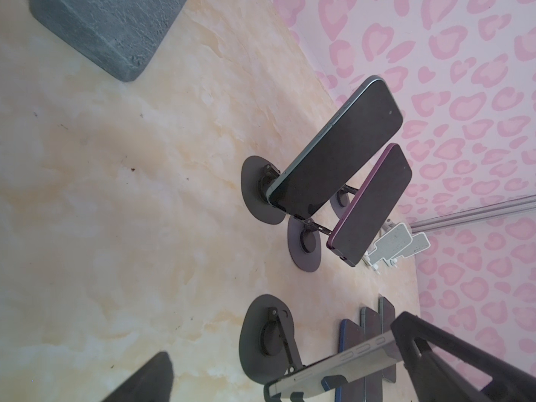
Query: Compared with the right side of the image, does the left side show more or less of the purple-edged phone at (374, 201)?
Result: Less
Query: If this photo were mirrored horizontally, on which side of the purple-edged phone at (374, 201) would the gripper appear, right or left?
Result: Right
